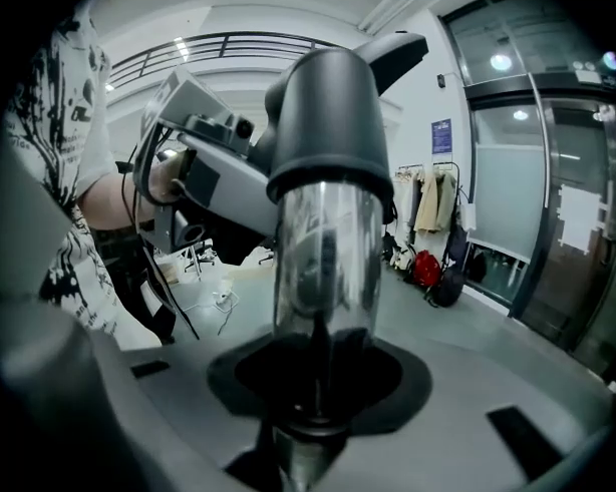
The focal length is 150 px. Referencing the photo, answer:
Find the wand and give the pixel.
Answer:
[326,263]

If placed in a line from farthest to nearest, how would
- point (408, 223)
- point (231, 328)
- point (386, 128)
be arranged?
point (386, 128) → point (408, 223) → point (231, 328)

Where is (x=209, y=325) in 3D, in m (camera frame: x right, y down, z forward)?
(-0.920, 0.725, 1.180)

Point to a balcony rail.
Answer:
(214, 48)

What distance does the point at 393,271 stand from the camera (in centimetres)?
216.0

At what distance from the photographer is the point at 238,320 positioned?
51.00 inches

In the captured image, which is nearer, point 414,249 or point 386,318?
point 386,318

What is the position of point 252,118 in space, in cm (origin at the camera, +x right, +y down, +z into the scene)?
(-110.9, -244.4, 234.1)

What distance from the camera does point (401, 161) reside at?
1.994 m

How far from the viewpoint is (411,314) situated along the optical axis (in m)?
1.247

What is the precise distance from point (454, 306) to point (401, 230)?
1.326 metres

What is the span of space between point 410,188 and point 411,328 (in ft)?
5.100

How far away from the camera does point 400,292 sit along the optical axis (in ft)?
5.340

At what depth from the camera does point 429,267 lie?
142.7cm

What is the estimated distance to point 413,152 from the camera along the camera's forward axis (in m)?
1.743

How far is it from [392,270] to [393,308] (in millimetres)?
989

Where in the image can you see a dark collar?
(328,124)

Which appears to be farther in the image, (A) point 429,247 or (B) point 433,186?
(A) point 429,247

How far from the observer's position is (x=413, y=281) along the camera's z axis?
1.631m

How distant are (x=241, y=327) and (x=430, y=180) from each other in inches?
94.10
